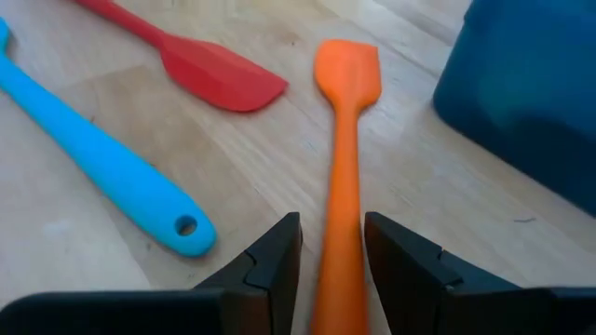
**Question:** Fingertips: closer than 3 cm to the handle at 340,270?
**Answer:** Yep

